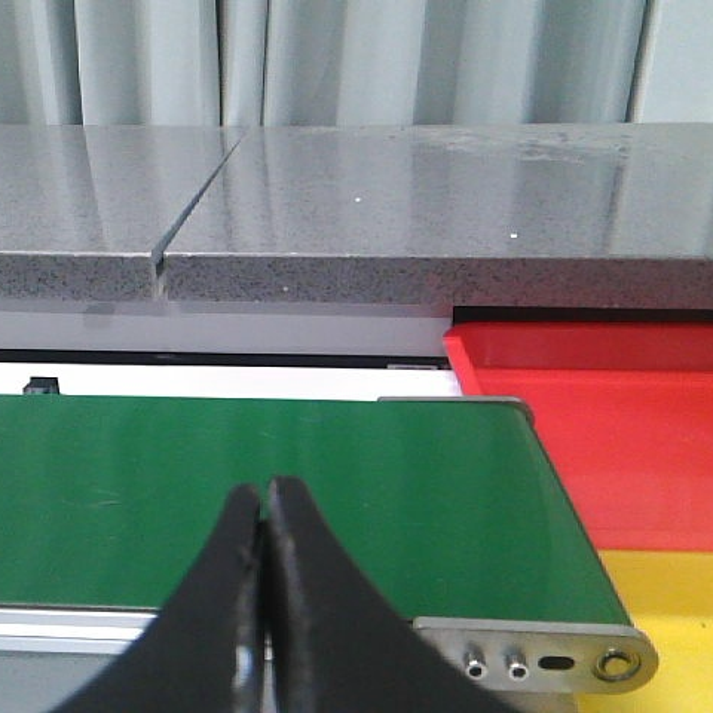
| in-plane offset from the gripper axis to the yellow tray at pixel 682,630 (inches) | right by 7; down by 7 |
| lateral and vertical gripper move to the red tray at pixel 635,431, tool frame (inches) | right by 10; down by 6 |
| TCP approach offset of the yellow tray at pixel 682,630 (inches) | 7 |
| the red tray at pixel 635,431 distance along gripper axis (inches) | 13 |
